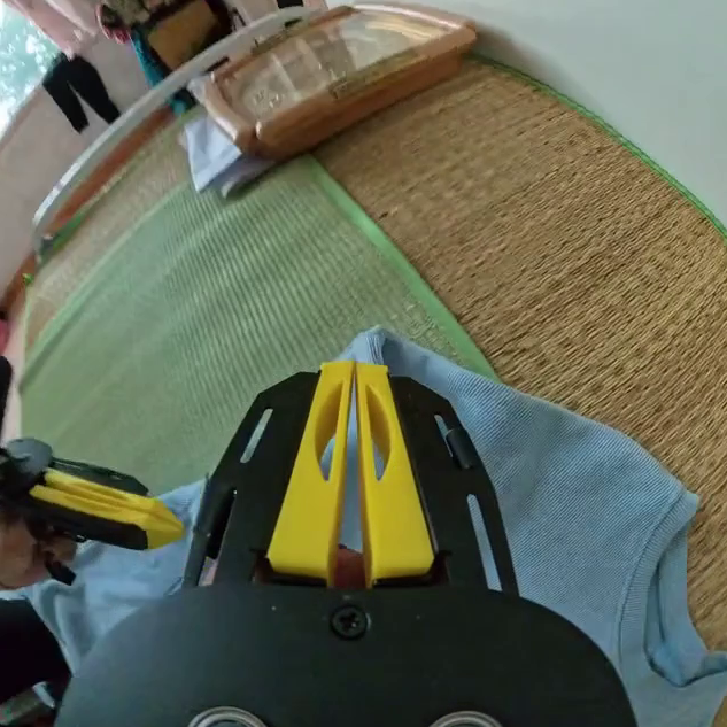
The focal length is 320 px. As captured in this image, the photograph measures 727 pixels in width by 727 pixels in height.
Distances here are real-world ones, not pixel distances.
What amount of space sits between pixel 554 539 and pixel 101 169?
36.68 inches

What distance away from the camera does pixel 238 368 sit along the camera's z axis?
0.269 m

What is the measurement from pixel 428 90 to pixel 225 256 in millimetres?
313

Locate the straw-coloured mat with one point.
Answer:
(598, 272)

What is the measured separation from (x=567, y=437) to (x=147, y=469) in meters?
0.361

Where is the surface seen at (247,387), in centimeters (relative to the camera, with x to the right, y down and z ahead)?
(-9.7, 2.0, 26.1)

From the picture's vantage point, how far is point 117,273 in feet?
1.240

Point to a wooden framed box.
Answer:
(337, 72)

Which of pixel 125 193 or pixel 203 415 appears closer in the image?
pixel 203 415

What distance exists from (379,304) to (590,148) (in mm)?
268

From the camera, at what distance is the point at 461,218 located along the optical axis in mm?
250

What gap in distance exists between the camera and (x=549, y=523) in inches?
6.67

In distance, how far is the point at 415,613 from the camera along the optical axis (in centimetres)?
4.5

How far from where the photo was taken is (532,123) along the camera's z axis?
25.7cm

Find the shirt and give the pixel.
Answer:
(577, 526)

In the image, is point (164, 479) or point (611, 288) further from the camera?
point (164, 479)

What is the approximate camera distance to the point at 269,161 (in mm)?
322

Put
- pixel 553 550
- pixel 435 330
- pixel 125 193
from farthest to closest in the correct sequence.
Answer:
pixel 125 193 > pixel 435 330 > pixel 553 550

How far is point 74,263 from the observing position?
0.448m

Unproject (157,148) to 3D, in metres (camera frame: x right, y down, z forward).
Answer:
(-0.395, -0.424, 0.476)
